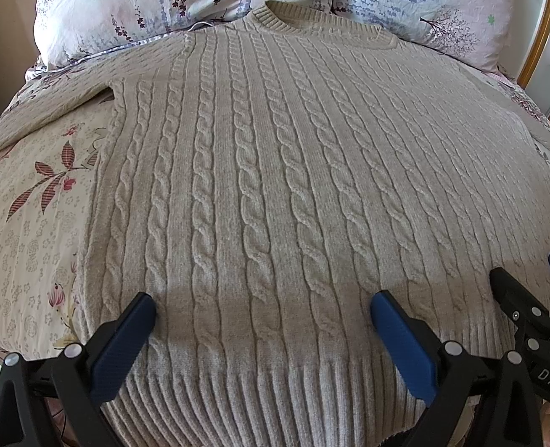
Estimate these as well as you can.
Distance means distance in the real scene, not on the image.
direct distance the point at (76,88)–the point at (402,233) ... 38cm
direct distance the sweater at (266,202)–the point at (381,254) ... 6cm
direct distance the point at (341,393)–the point at (447,112) ... 25cm
direct distance the point at (265,89)–the point at (119,46) ... 32cm
the sweater at (266,202) depth value ... 13cm
which nearer the point at (341,393) or the point at (76,88) ... the point at (341,393)
the point at (447,112) depth ... 19cm
